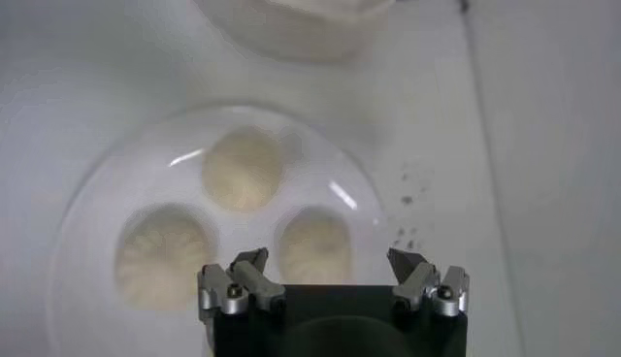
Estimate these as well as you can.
pixel of the baozi:
(243, 169)
range to pixel (506, 107) (centimeters):
46.0
extra camera distance pixel (388, 146) compared to pixel (189, 233) (centimeters):
10.2
